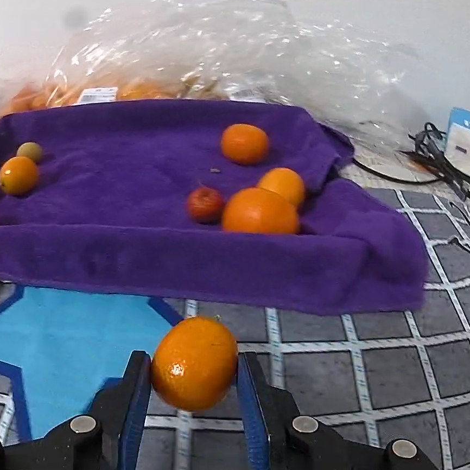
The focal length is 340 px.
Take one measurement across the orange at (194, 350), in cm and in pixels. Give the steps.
True size ~ 3.4 cm
Edge pixels: (194, 317), (194, 412)
Size in pixels = 412 - 317 = 95 px
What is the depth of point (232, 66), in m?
0.331
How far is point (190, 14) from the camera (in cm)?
32.7
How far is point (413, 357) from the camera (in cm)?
14.7
